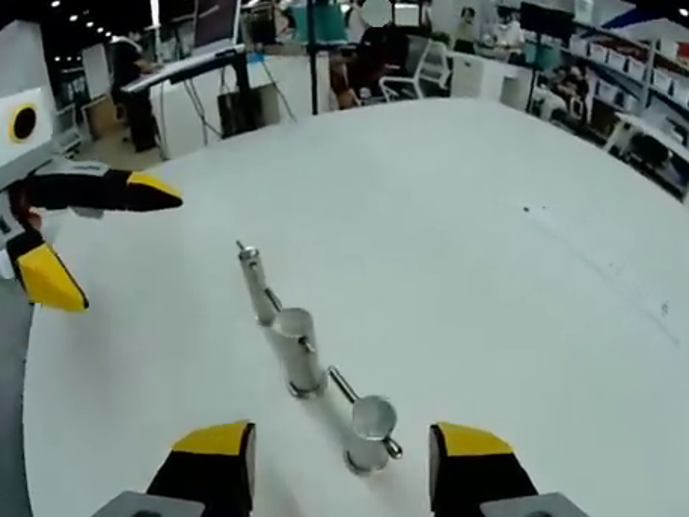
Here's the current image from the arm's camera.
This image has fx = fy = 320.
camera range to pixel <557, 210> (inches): 14.3
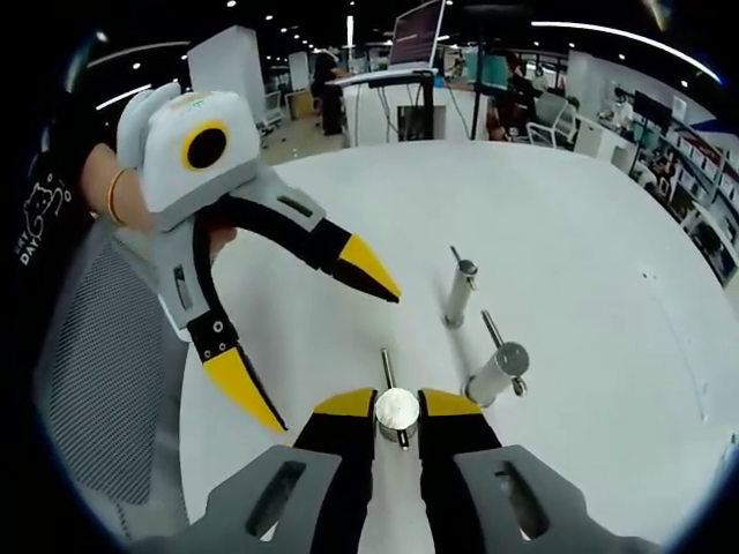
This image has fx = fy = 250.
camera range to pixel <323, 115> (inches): 117.9
